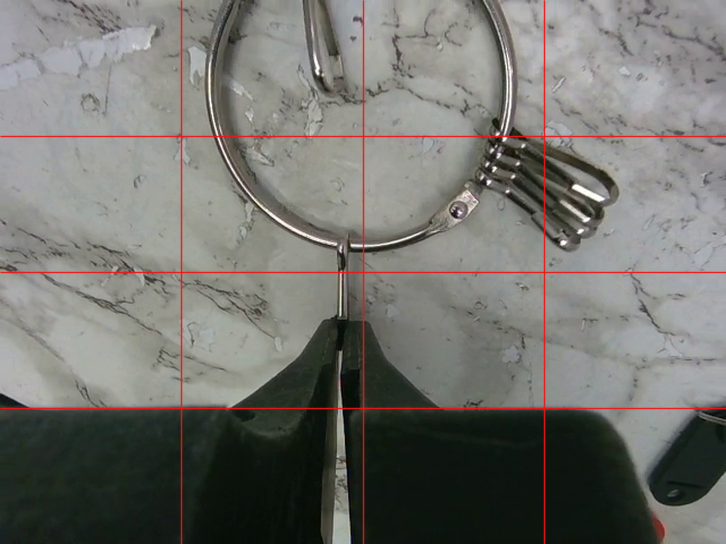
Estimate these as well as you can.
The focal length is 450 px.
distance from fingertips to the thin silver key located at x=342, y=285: 1.5 centimetres.
